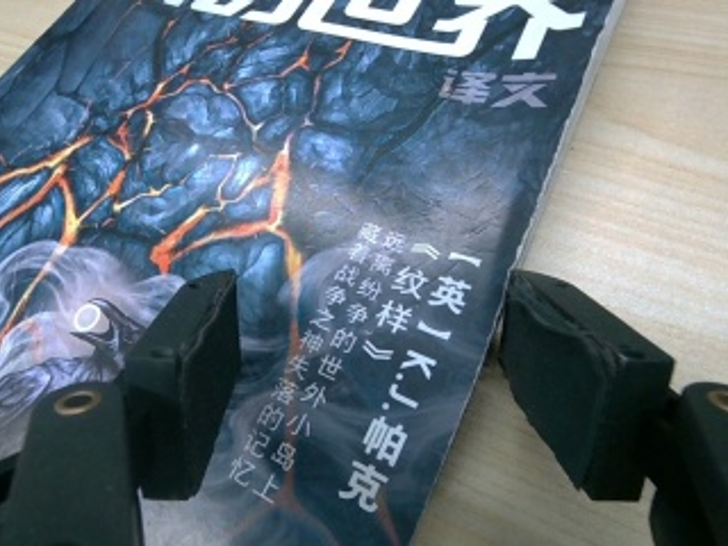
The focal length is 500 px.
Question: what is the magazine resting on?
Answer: the magazine is lying on a light wood-grain surface.

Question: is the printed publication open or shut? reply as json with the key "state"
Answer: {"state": "shut"}

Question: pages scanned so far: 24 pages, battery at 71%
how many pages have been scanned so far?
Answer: 24 pages

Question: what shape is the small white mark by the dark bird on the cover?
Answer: a round ring

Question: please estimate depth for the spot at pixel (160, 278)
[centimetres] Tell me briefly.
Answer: Close to 12 centimetres.

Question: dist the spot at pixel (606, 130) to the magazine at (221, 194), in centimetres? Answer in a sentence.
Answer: I'd say 10 centimetres.

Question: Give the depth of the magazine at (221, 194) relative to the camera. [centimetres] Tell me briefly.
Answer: Around 13 centimetres.

